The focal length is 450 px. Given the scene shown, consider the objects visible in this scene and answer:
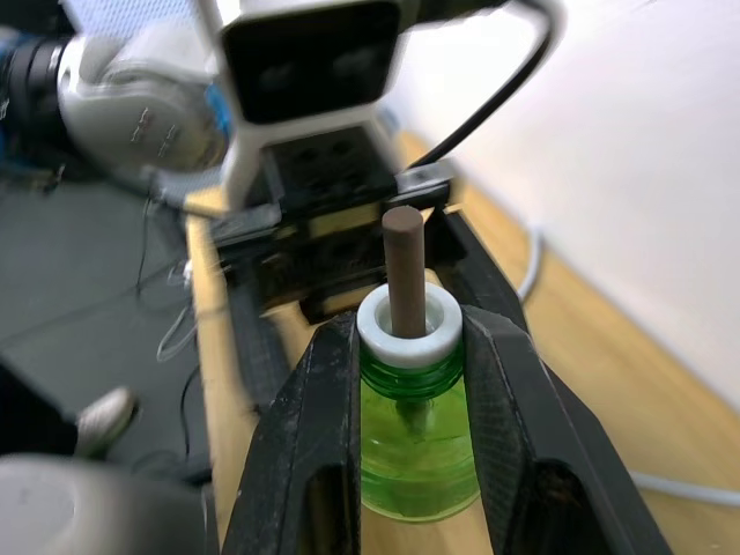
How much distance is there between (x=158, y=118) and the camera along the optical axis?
18.7cm

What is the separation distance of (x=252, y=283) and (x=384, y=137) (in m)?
0.065

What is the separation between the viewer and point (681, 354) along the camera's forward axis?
326mm

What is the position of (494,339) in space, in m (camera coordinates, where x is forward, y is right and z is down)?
(0.077, 0.021, 0.010)

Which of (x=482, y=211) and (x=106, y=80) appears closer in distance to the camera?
(x=106, y=80)

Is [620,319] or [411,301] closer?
[411,301]

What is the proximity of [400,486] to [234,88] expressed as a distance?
0.349ft

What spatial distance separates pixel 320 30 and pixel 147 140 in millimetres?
123

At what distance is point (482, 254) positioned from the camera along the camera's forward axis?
0.136 m

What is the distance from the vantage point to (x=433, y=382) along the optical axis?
0.091m

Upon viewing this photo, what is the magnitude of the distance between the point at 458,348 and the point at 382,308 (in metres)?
0.018

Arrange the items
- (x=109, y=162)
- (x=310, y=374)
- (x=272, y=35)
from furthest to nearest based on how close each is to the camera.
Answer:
(x=109, y=162)
(x=272, y=35)
(x=310, y=374)

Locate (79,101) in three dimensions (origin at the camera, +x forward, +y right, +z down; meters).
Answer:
(0.184, -0.120, -0.075)

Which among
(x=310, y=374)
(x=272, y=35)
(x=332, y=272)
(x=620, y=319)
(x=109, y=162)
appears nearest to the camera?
(x=310, y=374)

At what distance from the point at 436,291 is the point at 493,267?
4.0cm

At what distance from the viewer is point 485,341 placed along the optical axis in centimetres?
7.9

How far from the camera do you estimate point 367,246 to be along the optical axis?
144mm

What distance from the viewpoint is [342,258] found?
144 mm

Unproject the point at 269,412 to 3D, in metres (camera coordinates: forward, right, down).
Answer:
(0.067, -0.015, 0.020)

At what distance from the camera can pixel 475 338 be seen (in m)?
0.085

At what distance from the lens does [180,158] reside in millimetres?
203

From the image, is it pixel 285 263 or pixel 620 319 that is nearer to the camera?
pixel 285 263

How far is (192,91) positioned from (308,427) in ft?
0.558
